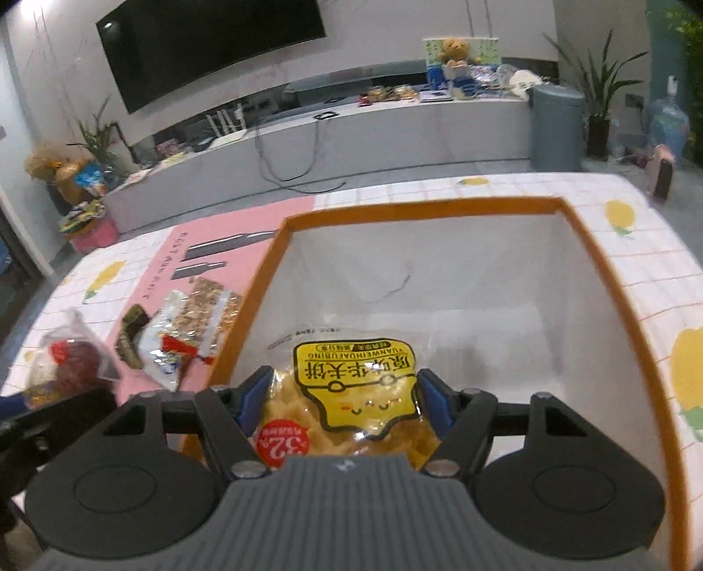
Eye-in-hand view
Q1. What's the depth to the orange-rimmed box at 440,207? Tell me briefly.
A1. 0.215 m or so.

Q2. I want the one farther from the camera, the surface at 557,53 or the yellow waffle packet at 356,387. Tell me briefly.
A2. The surface at 557,53 is further.

Q3. Distance of the surface at 391,105 from the lens? Tell me briefly.
A3. Approximately 1.244 m.

Q4. Judging by depth only, is the surface at 577,218 nearer to the viewer than the surface at 244,127? Reply YES or NO.
A4. YES.

Q5. Between the surface at 269,38 and the surface at 155,468, what's closest to the camera? Tell me briefly.
A5. The surface at 155,468 is the nearer one.

Q6. Between the orange-rimmed box at 440,207 and the surface at 269,38, what's the distance? Tell me briefly.
A6. Estimated: 1.485 m.

Q7. Taking depth into account, what's the distance between the yellow waffle packet at 356,387 and the surface at 340,144? Tell me briefly.
A7. I'd say 1.419 m.

